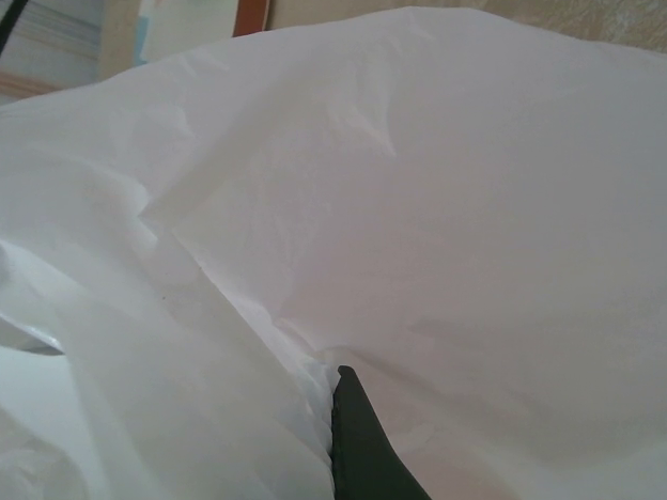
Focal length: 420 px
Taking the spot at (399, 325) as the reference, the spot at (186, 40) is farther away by 20.5 centimetres.
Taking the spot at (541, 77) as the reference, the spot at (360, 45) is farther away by 3.4 centimetres.
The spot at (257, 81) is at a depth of 24.5 centimetres.
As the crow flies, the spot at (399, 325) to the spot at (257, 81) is 16.1 centimetres.
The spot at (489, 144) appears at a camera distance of 21.3 centimetres.
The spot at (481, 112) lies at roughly 21.4 centimetres from the camera.
